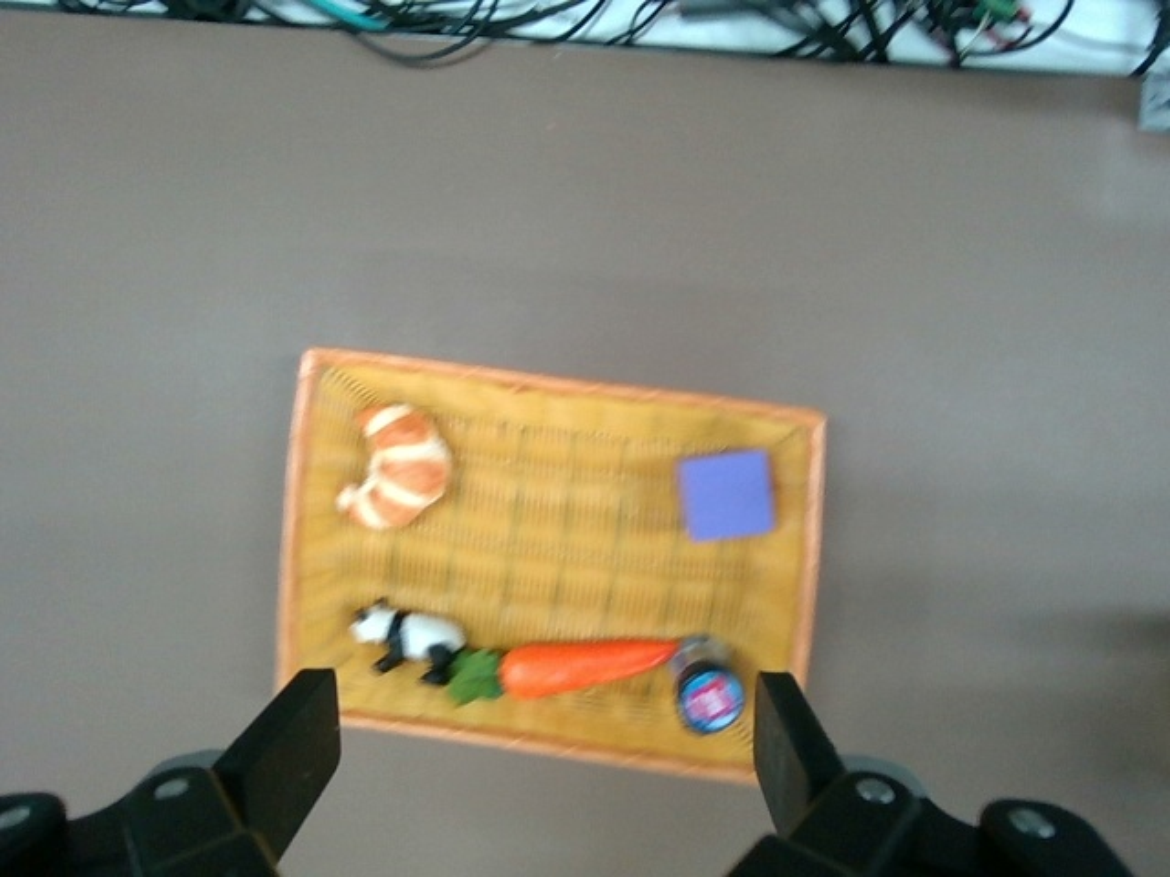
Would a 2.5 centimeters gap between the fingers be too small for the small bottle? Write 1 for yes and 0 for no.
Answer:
1
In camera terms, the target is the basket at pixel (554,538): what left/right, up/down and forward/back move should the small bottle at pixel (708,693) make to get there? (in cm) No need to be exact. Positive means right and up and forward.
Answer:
-11, +10, +9
